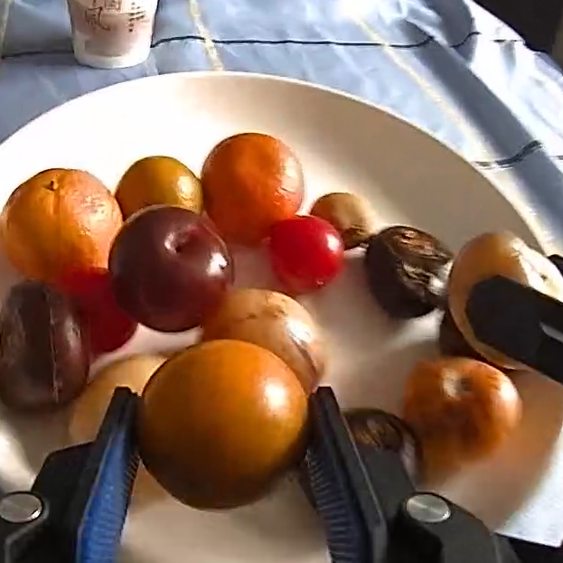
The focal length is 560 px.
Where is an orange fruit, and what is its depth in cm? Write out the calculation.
Location: (60, 220)
Endpoints: (1, 240), (118, 206)
Apparent size = √((118 - 1)² + (240 - 206)²) = 122 px
Physical size ≈ 4.6 cm
Distance = focal length × physical size / apparent size = 560 × 4.6 / 122 = 21.1 cm
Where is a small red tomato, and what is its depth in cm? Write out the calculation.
Location: (307, 248)
Endpoints: (297, 216), (316, 289)
Apparent size = √((316 - 297)² + (289 - 216)²) = 75 px
Physical size ≈ 3.0 cm
Distance = focal length × physical size / apparent size = 560 × 3.0 / 75 = 22.4 cm
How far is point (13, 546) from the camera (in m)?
0.069
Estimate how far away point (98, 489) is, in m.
0.086
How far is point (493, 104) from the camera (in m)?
0.371
